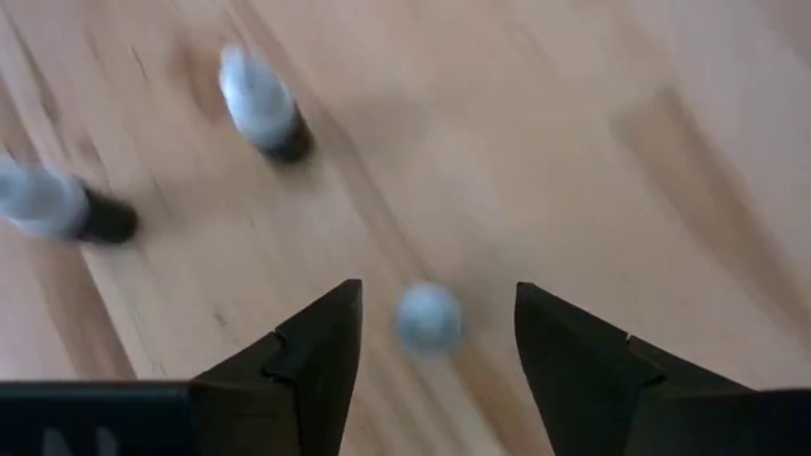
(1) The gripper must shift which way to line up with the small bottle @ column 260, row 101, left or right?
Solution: The answer is left.
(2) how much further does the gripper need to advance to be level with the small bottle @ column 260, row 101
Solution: 0.6 inches along the approach axis.
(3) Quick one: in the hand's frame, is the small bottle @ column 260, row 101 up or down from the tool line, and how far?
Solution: Around 2.0 inches up, I think.
